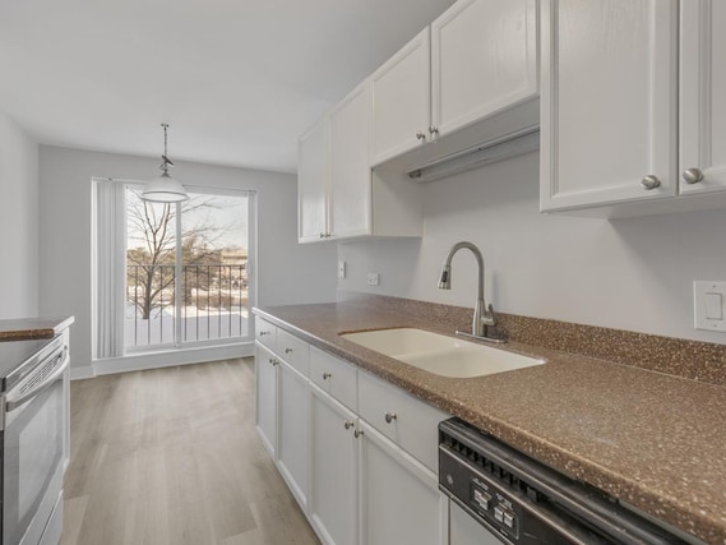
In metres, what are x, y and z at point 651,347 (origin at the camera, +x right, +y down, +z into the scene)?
(0.82, 0.21, 1.07)

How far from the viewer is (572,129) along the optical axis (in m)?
0.94

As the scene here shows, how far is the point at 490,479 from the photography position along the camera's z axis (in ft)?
2.31

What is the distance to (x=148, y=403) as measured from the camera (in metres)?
3.18

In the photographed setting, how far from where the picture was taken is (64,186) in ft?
12.2

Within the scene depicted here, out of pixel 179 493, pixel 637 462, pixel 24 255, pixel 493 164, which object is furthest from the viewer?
pixel 24 255

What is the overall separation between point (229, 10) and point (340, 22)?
20.9 inches

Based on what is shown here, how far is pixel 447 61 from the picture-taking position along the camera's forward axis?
4.43ft

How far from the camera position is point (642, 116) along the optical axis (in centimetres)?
81

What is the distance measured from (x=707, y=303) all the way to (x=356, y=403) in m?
1.01

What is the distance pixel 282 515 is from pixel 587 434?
1.64 metres

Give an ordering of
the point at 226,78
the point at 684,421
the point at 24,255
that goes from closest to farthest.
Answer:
the point at 684,421 → the point at 226,78 → the point at 24,255

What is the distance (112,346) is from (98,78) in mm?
2869

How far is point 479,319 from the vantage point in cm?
151

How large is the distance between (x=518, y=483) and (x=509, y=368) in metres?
0.68

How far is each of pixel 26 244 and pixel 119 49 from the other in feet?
7.82

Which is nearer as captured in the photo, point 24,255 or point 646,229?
point 646,229

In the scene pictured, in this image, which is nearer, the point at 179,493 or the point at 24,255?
the point at 179,493

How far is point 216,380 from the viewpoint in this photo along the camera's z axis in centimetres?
378

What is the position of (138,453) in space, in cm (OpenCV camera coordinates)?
(-145, 116, 235)

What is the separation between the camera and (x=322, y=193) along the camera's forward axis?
7.74 feet

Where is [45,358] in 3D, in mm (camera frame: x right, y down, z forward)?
(-1235, 332, 1412)

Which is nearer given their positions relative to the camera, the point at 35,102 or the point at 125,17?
the point at 125,17
